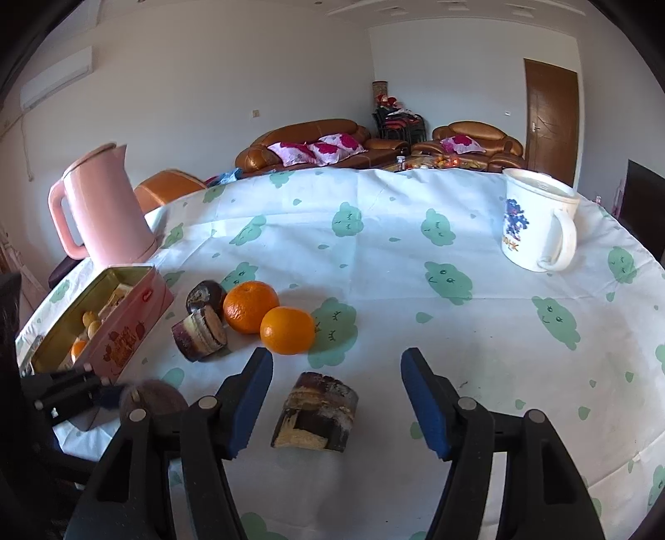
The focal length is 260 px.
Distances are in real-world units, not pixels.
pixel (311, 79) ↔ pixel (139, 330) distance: 372 cm
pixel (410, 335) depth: 18 cm
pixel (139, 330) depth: 20 cm
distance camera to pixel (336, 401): 12 cm
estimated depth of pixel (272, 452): 12 cm
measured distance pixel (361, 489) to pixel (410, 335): 11 cm
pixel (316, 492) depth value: 10 cm
